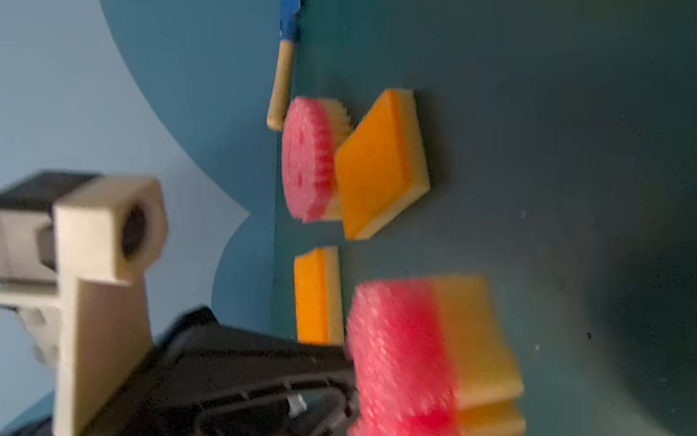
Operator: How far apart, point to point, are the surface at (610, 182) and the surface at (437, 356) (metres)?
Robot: 0.119
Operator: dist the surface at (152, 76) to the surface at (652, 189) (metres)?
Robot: 0.656
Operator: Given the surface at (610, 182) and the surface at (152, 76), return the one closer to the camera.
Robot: surface at (610, 182)
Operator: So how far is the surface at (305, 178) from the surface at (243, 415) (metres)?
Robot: 0.294
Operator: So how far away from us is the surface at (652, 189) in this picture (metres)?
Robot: 0.210
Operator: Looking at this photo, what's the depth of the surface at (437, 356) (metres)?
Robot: 0.168
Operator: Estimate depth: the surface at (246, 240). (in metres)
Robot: 0.832
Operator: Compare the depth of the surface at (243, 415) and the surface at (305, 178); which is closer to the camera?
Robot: surface at (243, 415)
